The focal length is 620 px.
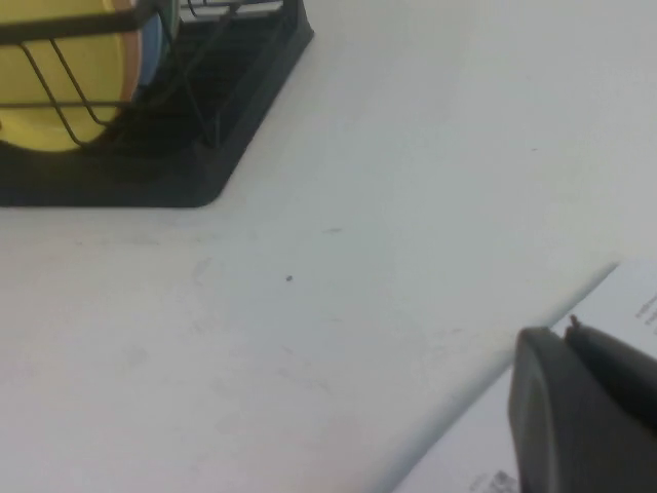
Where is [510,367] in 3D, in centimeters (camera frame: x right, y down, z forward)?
(8.4, 5.0, 27.6)

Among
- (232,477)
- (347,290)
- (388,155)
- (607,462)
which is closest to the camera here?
(607,462)

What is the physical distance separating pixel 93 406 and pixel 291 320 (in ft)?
0.347

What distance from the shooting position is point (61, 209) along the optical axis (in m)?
0.463

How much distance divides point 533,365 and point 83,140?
0.419 meters

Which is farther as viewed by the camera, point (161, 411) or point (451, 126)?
point (451, 126)

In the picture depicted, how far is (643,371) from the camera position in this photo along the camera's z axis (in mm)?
94

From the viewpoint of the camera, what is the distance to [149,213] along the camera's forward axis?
1.426ft

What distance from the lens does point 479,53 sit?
525 mm

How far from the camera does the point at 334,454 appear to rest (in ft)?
0.858

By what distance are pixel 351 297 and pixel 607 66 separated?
291mm

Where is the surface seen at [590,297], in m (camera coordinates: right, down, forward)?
(0.128, 0.021, 0.296)

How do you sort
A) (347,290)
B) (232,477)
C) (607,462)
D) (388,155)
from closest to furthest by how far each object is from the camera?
1. (607,462)
2. (232,477)
3. (347,290)
4. (388,155)

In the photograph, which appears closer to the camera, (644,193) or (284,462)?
(284,462)

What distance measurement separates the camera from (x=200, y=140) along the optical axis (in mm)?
425

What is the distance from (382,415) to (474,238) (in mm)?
125

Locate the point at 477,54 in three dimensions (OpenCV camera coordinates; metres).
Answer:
(0.133, -0.167, 0.526)

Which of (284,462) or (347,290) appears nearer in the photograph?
(284,462)

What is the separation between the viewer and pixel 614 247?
1.053ft

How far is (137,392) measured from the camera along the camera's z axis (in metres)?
0.311

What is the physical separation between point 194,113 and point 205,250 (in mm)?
114

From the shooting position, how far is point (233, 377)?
1.000 ft

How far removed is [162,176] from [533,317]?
9.99 inches
